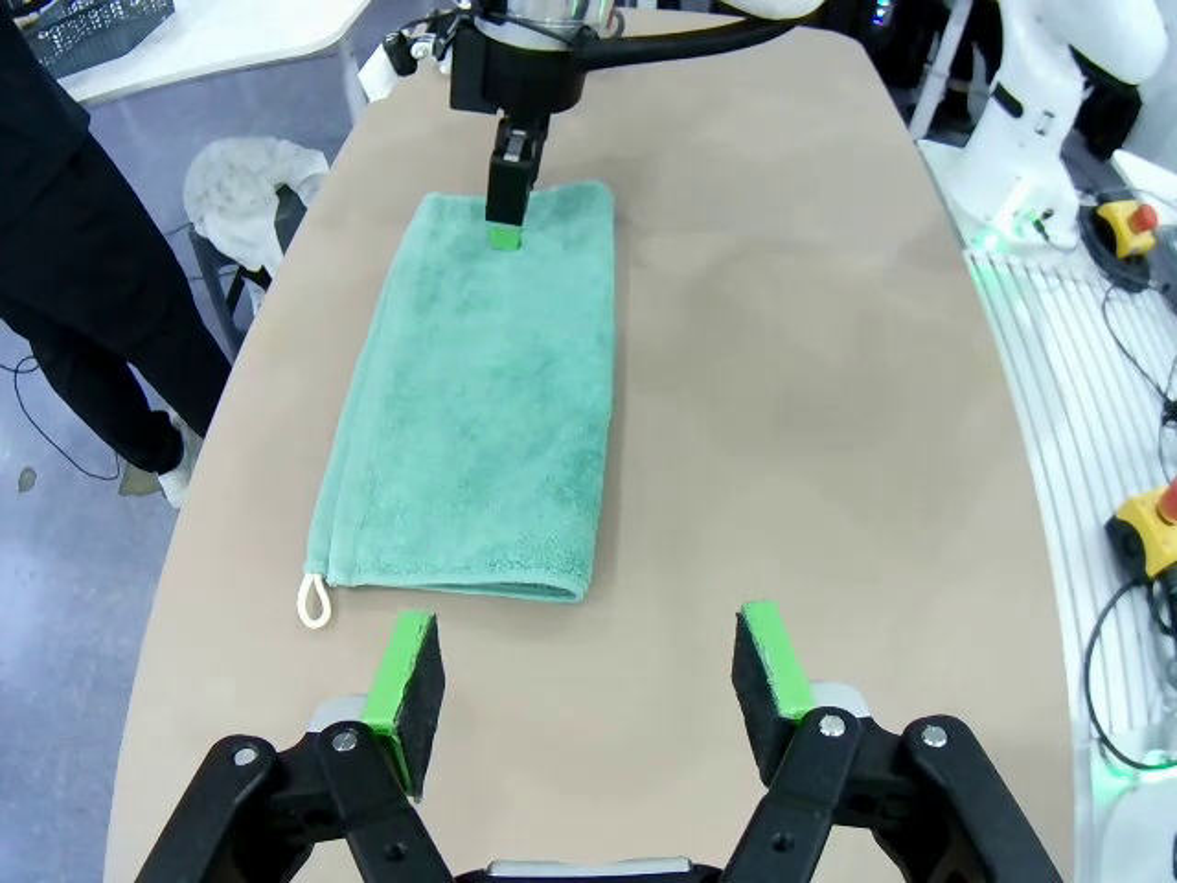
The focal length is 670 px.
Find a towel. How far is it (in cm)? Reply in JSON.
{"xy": [482, 414], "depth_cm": 43.2}
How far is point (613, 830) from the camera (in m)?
0.309
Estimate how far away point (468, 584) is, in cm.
37.1
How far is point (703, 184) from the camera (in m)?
0.558
